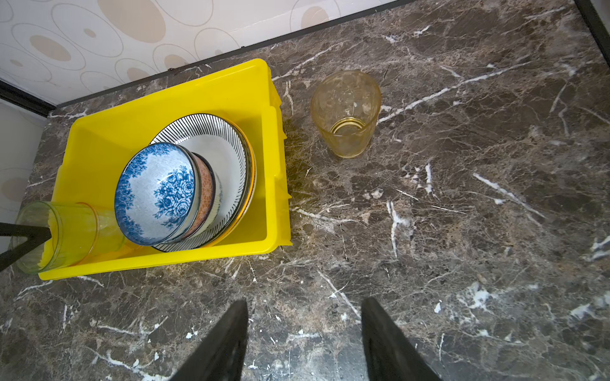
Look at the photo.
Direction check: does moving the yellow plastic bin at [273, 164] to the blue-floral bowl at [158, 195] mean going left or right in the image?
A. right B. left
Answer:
B.
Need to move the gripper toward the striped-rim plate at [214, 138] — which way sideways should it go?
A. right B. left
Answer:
B.
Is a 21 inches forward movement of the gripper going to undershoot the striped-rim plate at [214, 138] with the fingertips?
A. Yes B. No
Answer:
B.
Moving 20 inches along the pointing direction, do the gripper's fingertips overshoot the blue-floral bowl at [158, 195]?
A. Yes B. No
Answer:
A.
